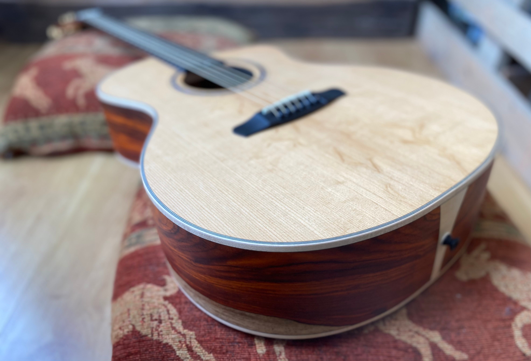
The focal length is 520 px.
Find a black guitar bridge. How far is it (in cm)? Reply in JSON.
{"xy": [287, 110], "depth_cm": 64.0}
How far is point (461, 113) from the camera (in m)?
0.63
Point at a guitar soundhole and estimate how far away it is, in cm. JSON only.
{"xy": [209, 84], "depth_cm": 84.6}
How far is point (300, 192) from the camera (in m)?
0.53
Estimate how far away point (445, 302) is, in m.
0.63
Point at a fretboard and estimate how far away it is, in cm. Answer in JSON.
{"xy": [165, 50], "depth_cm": 85.2}
